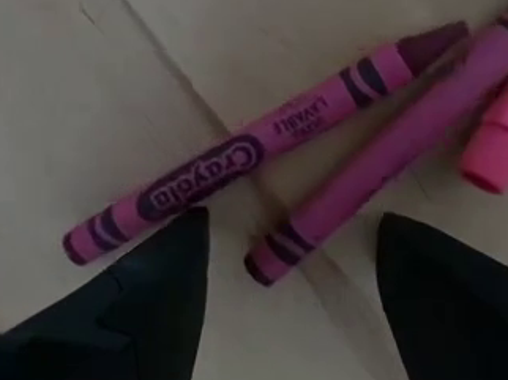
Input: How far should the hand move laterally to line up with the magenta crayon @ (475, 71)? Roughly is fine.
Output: 0.03 metres right or so.
